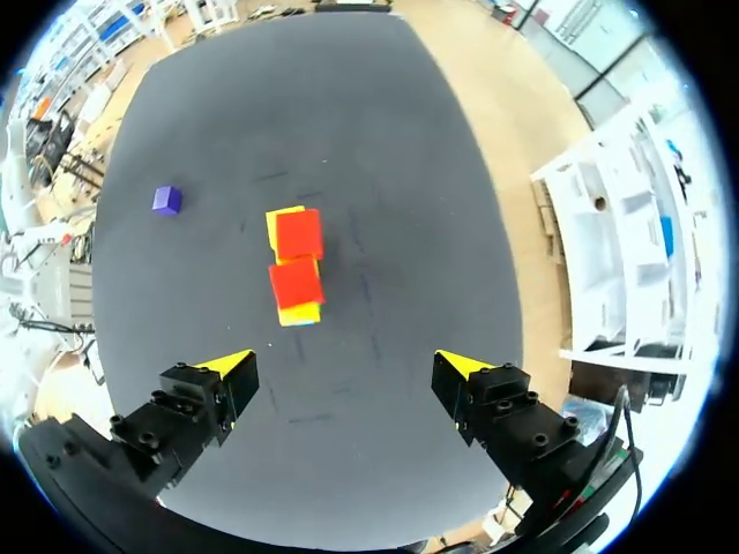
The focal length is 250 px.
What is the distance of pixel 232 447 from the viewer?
0.765 feet

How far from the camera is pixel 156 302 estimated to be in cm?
24.9

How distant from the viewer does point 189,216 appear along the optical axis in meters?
0.27

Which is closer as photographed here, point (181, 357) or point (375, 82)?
point (181, 357)

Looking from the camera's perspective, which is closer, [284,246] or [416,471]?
[284,246]

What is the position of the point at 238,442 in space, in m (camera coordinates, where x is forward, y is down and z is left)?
(0.235, 0.231, 0.153)

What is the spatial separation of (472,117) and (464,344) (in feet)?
4.85

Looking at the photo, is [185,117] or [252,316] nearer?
[252,316]

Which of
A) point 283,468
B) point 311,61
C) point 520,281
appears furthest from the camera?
point 520,281

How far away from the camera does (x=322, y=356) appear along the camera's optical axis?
0.26 meters

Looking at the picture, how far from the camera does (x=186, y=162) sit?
0.900 ft

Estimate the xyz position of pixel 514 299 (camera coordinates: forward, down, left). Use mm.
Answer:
(287, 43, -224)

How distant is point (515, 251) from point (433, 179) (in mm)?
1072

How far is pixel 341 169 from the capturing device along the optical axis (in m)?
0.29

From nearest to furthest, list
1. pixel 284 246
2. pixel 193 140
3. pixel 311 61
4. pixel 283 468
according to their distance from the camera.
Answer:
pixel 284 246 → pixel 283 468 → pixel 193 140 → pixel 311 61

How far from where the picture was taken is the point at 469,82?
119.5 cm

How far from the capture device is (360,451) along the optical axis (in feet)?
0.81

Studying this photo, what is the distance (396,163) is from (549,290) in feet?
4.36

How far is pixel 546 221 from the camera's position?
107.3 cm

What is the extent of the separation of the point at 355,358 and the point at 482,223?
240 mm

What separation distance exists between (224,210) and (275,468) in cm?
34.9

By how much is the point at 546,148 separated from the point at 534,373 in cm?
152.5

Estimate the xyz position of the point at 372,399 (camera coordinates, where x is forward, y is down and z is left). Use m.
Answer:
(0.259, 0.155, -0.022)
